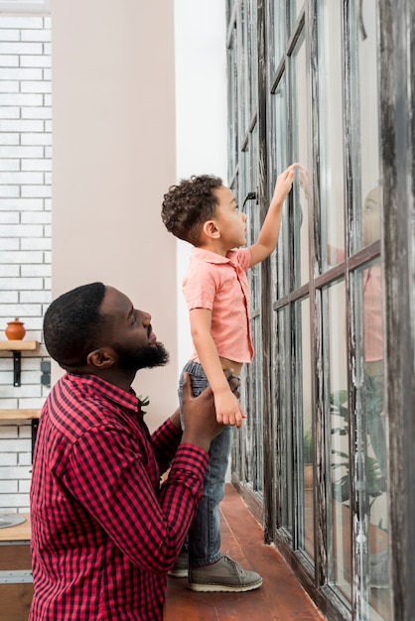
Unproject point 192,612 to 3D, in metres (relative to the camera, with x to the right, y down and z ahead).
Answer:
(-0.03, 0.67, 1.61)

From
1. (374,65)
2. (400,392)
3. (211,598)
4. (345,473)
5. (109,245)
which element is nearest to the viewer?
(400,392)

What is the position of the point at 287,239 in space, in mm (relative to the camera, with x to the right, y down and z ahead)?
(214, -190, 1959)

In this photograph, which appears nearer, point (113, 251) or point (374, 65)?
point (374, 65)

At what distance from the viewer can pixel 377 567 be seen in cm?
117

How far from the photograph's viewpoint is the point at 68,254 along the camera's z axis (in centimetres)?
359

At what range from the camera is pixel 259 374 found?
2574 mm

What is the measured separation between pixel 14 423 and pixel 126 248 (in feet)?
5.68

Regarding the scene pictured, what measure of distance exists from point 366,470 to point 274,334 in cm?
95

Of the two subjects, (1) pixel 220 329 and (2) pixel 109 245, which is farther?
(2) pixel 109 245

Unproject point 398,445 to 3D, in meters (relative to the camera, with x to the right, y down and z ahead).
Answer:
(0.23, 0.16, 0.86)

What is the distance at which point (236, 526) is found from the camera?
240cm

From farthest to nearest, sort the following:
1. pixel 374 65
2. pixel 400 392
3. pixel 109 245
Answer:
pixel 109 245 → pixel 374 65 → pixel 400 392

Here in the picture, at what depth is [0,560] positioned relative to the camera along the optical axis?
3855mm

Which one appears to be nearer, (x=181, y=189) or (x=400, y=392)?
(x=400, y=392)

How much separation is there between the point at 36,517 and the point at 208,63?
2.86 meters

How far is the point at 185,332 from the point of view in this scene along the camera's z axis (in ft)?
11.5

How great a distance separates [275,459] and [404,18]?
4.81ft

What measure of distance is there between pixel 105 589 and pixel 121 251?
2510 millimetres

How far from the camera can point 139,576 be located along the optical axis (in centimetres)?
129

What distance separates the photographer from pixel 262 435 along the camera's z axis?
2406mm

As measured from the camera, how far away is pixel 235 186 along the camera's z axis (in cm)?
321

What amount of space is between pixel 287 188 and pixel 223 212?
0.17m
